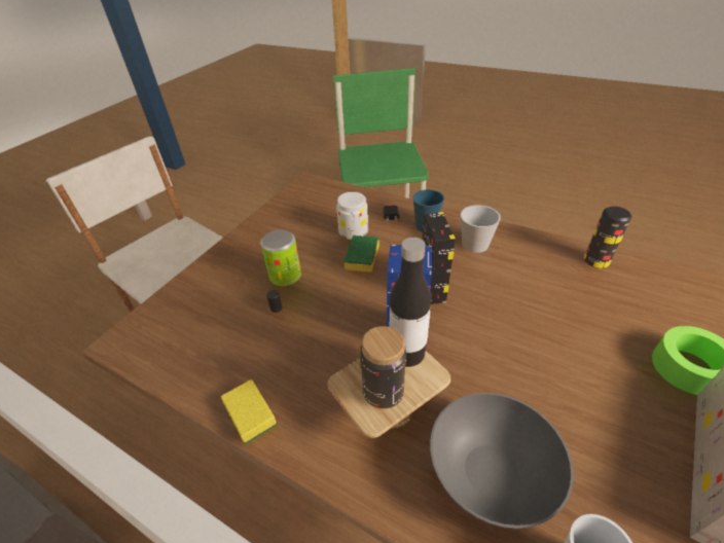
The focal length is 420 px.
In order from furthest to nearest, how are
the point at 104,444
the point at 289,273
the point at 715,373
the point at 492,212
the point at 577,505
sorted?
1. the point at 492,212
2. the point at 289,273
3. the point at 715,373
4. the point at 577,505
5. the point at 104,444

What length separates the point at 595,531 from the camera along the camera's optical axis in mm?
521

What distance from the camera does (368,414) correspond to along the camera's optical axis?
628 mm

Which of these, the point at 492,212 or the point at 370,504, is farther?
the point at 492,212

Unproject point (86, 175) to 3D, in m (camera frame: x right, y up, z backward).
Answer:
(-1.033, 0.361, -1.557)

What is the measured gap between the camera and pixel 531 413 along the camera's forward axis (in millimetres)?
646

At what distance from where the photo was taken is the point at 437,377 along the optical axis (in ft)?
2.207

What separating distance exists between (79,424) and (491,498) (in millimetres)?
556

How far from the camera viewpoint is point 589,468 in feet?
2.096

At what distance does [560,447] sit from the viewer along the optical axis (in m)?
0.605

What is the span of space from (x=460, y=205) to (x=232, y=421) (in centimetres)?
233.5

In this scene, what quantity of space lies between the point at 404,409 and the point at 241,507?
1.115m

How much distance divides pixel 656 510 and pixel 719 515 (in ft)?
0.275

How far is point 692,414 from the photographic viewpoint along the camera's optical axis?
697mm

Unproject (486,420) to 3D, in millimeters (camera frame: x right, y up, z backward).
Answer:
(198, -236, -675)

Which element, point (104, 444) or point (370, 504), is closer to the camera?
point (104, 444)

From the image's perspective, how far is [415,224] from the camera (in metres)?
1.092
